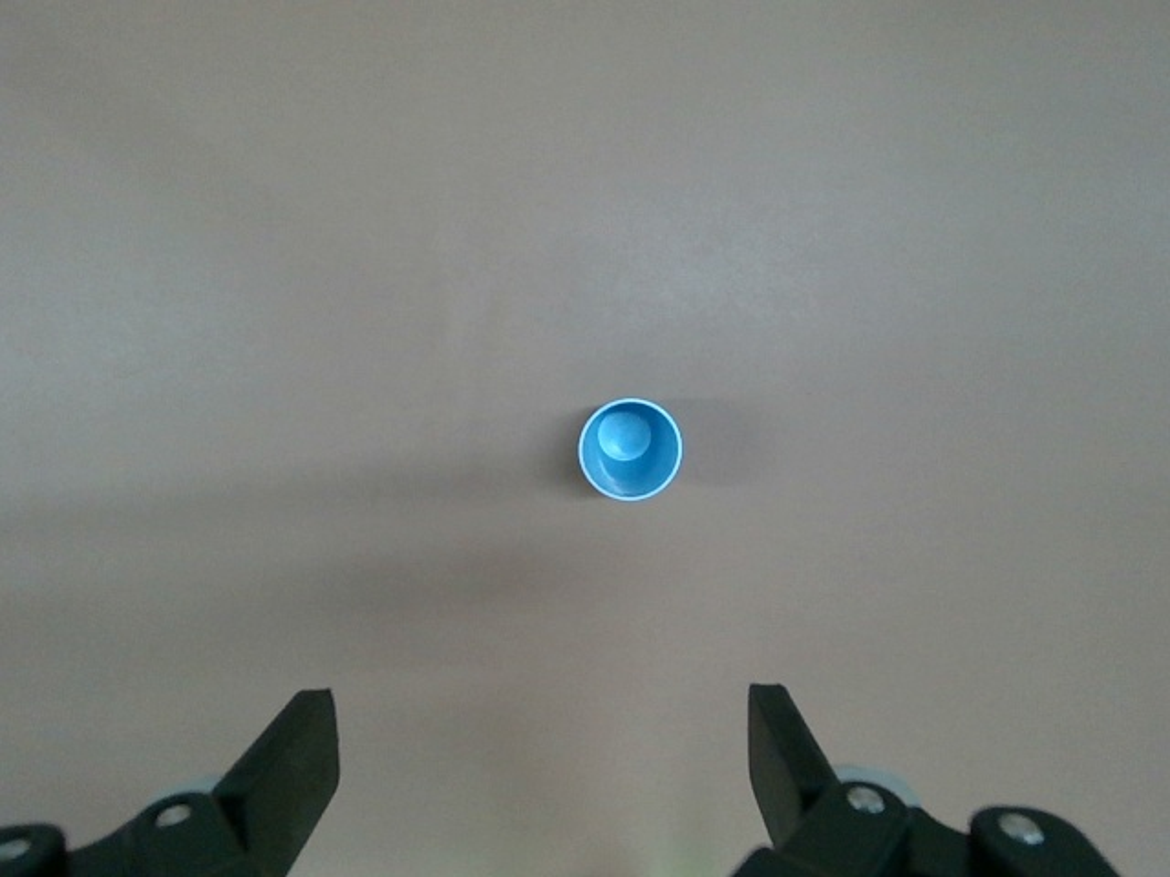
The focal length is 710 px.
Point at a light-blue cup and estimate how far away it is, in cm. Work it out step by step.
Position in the image: (631, 443)
Edges: (578, 449), (682, 449)
Size in the image = 682 - 578 = 104 px
Real size: about 8.8 cm
Depth = focal length * real size / size in the image = 710 * 8.8 / 104 = 60.1 cm
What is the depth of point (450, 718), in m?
0.68
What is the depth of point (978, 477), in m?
0.64
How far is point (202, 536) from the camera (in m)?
0.66
